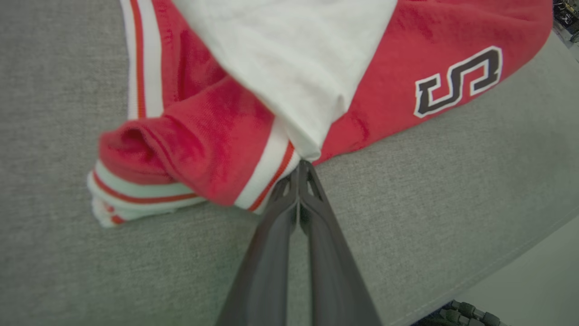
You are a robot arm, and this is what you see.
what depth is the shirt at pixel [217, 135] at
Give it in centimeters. 8.5 cm
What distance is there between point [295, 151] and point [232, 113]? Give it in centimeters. 3.1 cm
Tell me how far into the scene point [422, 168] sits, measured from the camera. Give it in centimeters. 13.7 cm
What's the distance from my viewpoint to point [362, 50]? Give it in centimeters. 11.4 cm
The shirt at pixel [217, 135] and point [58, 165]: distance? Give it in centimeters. 6.5 cm
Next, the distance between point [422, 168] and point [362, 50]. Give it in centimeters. 8.1 cm
